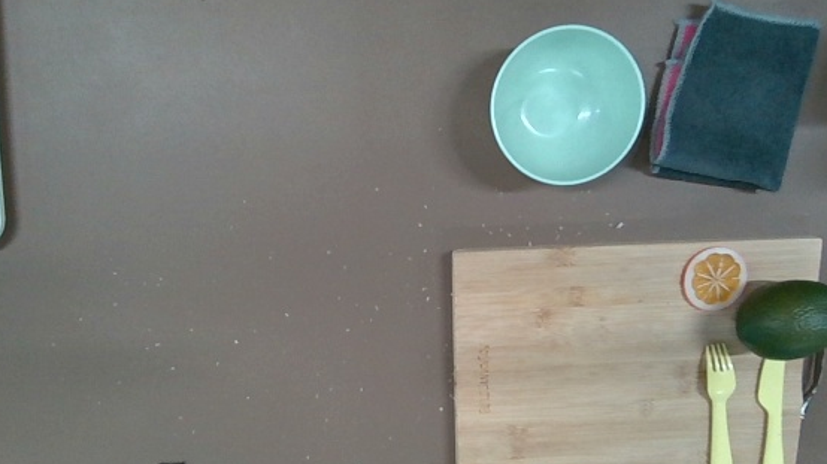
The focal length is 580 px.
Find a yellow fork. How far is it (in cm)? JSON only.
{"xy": [721, 417], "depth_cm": 53.5}
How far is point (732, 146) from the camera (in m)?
0.483
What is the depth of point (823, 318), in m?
0.454
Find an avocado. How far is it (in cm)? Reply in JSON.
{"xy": [793, 318], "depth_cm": 46.0}
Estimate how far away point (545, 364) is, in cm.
53.0
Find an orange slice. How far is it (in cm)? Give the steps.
Location: (714, 279)
Opposite edges: (681, 278), (747, 278)
Apparent size = 747 - 681 = 66 px
Physical size ≈ 5.9 cm
Depth = focal length * physical size / apparent size = 580 * 5.9 / 66 = 51.8 cm
